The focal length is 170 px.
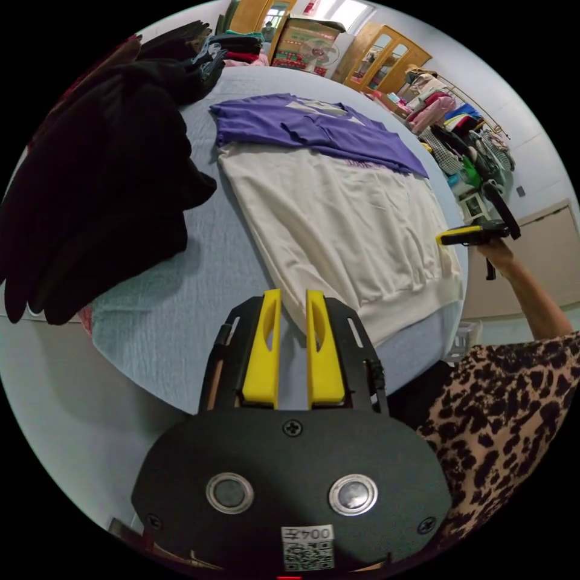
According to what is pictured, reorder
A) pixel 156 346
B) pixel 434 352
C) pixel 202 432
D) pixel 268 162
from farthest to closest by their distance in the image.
pixel 434 352 → pixel 268 162 → pixel 156 346 → pixel 202 432

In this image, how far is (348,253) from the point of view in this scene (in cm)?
23.7

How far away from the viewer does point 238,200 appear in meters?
0.214

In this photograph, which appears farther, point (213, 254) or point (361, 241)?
point (361, 241)

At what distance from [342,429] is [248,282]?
18.5 cm

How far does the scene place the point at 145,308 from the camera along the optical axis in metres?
0.168

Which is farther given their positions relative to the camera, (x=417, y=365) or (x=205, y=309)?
(x=417, y=365)

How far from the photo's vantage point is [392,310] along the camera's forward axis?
25.0cm

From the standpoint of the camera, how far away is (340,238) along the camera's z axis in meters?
0.239

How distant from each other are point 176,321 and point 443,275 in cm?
52.6

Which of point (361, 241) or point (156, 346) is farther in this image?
point (361, 241)

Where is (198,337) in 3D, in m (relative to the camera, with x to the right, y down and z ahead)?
(-0.111, 0.051, 0.182)

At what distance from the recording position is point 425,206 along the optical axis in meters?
0.331

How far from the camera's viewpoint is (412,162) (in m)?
0.359

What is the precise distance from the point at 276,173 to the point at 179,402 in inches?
14.24

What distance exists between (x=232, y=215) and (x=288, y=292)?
130 mm

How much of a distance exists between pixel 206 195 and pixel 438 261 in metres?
0.460

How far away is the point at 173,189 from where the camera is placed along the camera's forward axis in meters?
0.115

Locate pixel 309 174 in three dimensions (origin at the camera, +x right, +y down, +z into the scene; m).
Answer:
(0.029, -0.202, 0.247)

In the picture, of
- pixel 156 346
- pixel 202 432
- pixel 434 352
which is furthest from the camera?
pixel 434 352

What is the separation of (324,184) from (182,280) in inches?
10.25

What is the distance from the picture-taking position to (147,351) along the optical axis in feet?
0.534

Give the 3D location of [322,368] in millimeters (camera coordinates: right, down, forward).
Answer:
(14, 33, 71)
